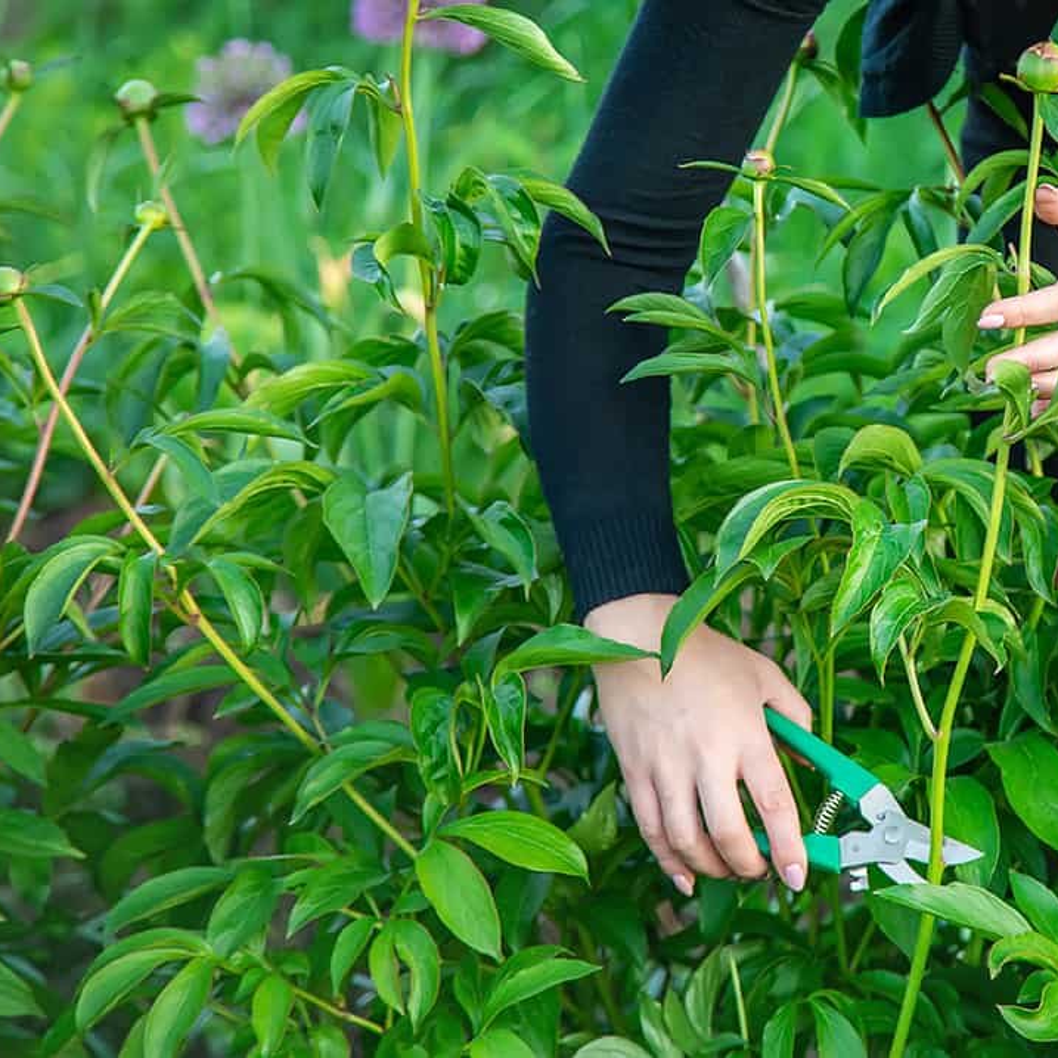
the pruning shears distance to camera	1.5 m
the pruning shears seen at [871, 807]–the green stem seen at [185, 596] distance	0.4 m
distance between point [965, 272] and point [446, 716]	0.4 m
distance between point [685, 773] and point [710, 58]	0.4 m
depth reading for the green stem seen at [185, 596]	1.6 m
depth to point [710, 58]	1.6 m
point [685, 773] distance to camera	1.5 m
